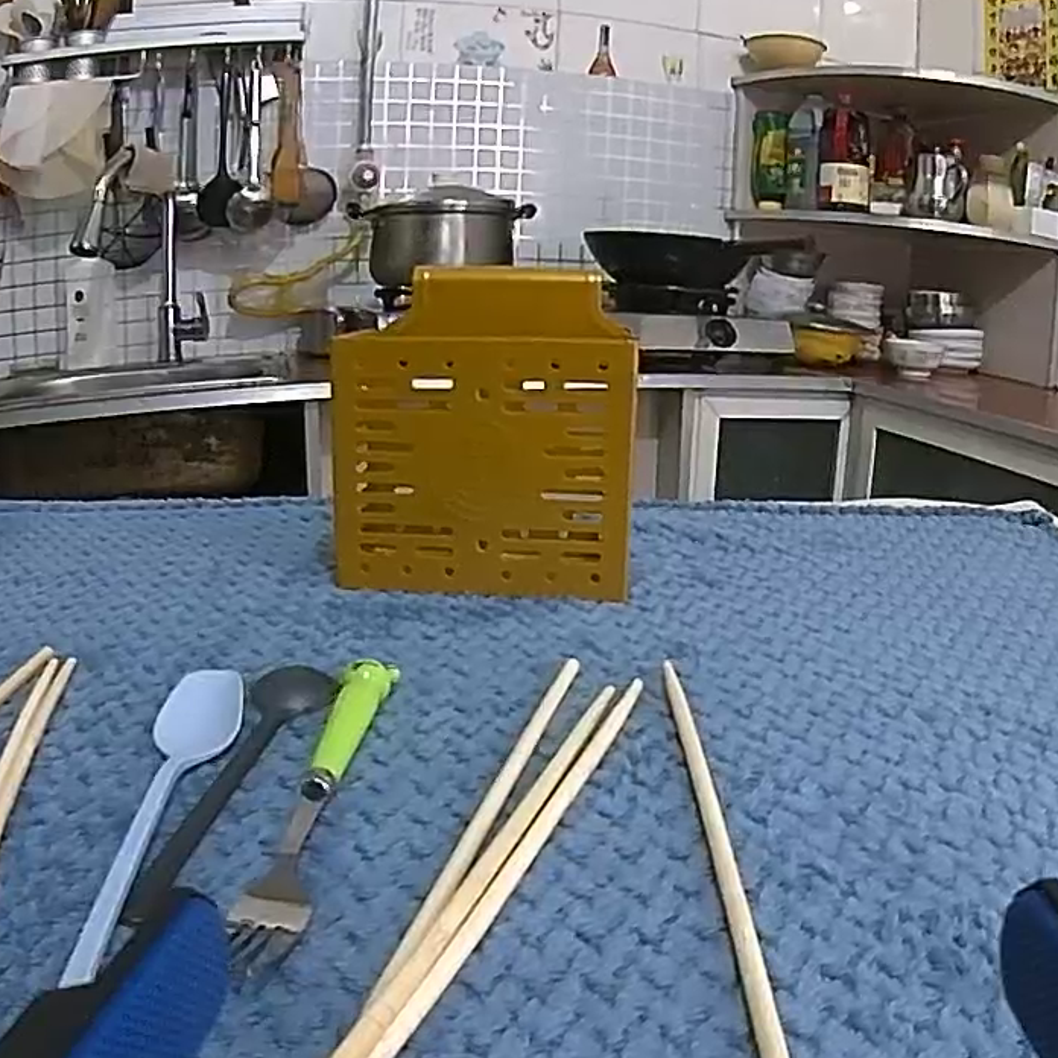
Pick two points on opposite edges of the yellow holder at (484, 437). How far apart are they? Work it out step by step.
Actual size ≈ 15.1 cm
Opposite edges: (331, 423), (633, 438)
Size in the image = √((633 - 331)² + (438 - 423)²) = 302 px
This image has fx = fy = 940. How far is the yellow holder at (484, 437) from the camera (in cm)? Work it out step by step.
Depth = focal length · actual size / size in the image = 940 · 15.1 / 302 = 47.0 cm
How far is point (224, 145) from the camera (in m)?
1.473
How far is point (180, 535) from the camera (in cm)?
55.4
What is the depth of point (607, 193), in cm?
185.7
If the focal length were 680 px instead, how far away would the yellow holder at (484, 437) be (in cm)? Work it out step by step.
Depth = focal length · actual size / size in the image = 680 · 15.1 / 302 = 34.0 cm
